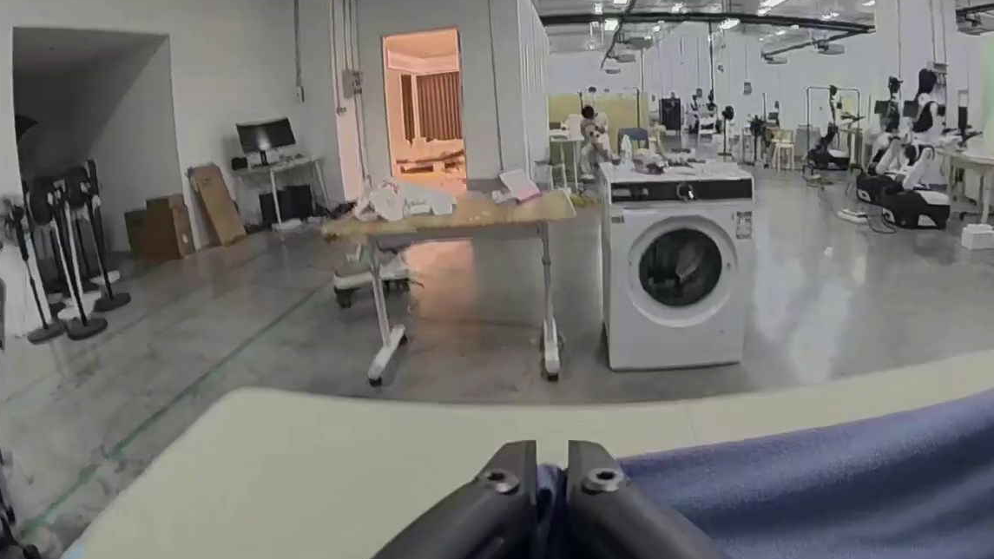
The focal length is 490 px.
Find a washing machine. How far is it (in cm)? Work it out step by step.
Position in the image: (680, 229)
Opposite edges: (601, 268), (751, 264)
Size in pixels = sqrt((751 - 601)**2 + (268 - 264)**2) = 150 px
Physical size ~ 62.3 cm
Distance = focal length * physical size / size in pixels = 490 * 62.3 / 150 = 203.5 cm
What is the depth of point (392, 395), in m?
1.921
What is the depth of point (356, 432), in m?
0.816
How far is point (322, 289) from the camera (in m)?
3.233
